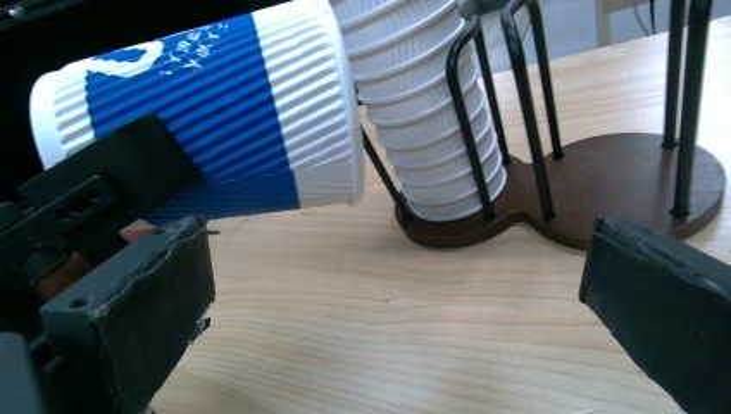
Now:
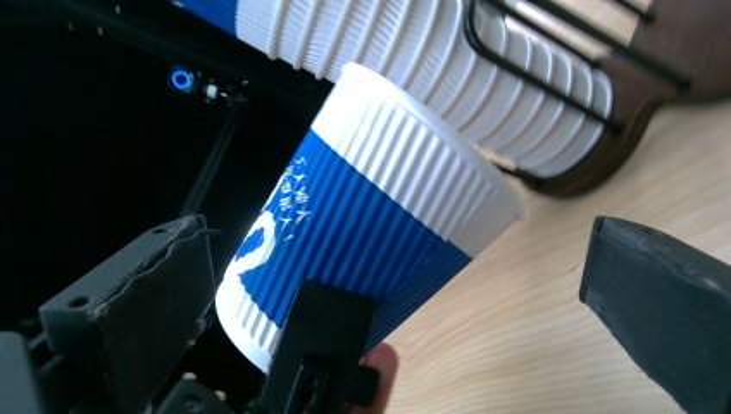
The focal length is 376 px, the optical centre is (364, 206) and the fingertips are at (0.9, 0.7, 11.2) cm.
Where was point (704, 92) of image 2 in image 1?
[557, 229]
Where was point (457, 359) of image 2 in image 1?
[238, 320]
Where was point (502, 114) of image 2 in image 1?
[424, 141]
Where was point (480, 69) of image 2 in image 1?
[438, 90]
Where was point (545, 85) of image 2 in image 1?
[472, 143]
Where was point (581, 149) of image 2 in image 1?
[457, 213]
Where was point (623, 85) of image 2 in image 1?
[513, 188]
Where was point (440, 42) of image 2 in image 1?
[425, 40]
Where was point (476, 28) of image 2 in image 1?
[460, 55]
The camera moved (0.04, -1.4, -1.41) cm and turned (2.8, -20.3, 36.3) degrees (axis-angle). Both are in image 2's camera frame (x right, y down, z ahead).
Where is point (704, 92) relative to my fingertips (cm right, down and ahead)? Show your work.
Match in image 1: (557, 229)
Lens distortion: small
Without the rotation = (557, 229) rotated by (-2.8, 20.3, -36.3) degrees = (733, 52)
Disparity in y = 52 − 92 = -40 px
Pixels from centre = 52 − 206 = -154 px
Depth = (focal length × move down − pixels from centre × move ahead) / disparity = (376 × (-1.4) − (-154) × (-1.41)) / (-40) = (-526.4 − 217.14) / (-40) = -743.54 / (-40) = 18.6 cm
Right of the camera ≈ 17.0 cm
Down from the camera ≈ -5.7 cm
Offset = (right, down, depth) − fingertips = (17.0, -5.7, 18.6) − (0.9, 0.7, 11.2) = (16.1, -6.4, 7.4) cm
Would the fingertips close on that exact spot? no
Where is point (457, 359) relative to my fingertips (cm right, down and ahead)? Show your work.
Match in image 1: (238, 320)
Lens distortion: small
Without the rotation = (238, 320) rotated by (-2.8, 20.3, -36.3) degrees = (463, 349)
Disparity in y = 349 − 359 = -10 px
Pixels from centre = 349 − 206 = 143 px
Depth = (focal length × move down − pixels from centre × move ahead) / disparity = (376 × (-1.4) − 143 × (-1.41)) / (-10) = (-526.4 − (-201.63)) / (-10) = -324.77 / (-10) = 32.5 cm
Right of the camera = (x − centre x) × depth / focal length = (457 − 364) × 32.5 / 376 = 8.0 cm
Down from the camera = (y − centre y) × depth / focal length = (359 − 206) × 32.5 / 376 = 13.2 cm
Offset = (right, down, depth) − fingertips = (8.0, 13.2, 32.5) − (0.9, 0.7, 11.2) = (7.1, 12.5, 21.3) cm
Would the fingertips close on that exact spot? no
